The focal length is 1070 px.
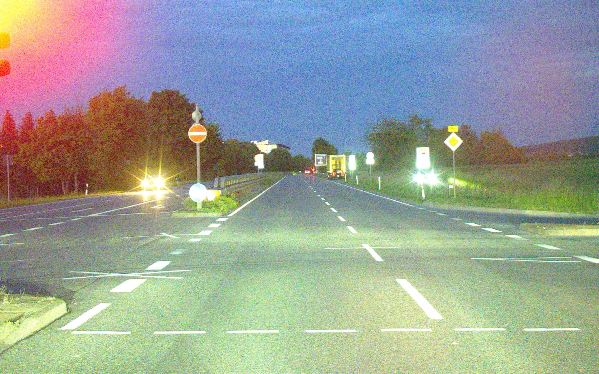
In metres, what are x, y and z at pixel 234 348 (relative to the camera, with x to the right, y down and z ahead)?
(-0.54, 1.40, 9.10)

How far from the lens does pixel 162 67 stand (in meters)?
34.8

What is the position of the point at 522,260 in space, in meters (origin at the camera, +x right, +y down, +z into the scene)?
(3.86, 1.32, 18.35)

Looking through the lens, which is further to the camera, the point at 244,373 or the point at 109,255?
the point at 109,255

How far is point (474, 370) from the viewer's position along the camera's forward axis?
319 inches

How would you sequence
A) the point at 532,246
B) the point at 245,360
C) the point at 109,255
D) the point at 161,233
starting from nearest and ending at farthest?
1. the point at 245,360
2. the point at 109,255
3. the point at 532,246
4. the point at 161,233

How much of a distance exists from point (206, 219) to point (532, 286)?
1820cm

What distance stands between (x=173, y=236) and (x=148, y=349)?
50.8 ft

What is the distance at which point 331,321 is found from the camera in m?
10.7

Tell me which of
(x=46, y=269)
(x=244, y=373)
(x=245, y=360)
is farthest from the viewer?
(x=46, y=269)

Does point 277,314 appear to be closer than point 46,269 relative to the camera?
Yes

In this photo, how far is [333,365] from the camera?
8288 millimetres

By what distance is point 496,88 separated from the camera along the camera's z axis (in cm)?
4540

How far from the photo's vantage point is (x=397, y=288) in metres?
13.7

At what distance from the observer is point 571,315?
37.0 ft

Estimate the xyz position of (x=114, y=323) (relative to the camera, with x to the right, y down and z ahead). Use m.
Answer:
(-1.81, 1.38, 10.56)

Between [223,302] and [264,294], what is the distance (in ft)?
2.83

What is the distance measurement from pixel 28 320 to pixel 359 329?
123 inches

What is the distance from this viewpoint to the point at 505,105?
1795 inches

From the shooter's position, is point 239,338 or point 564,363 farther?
point 239,338

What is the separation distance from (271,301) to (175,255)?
22.7ft

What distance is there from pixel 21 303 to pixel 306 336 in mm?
3232

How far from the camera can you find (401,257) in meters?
18.7
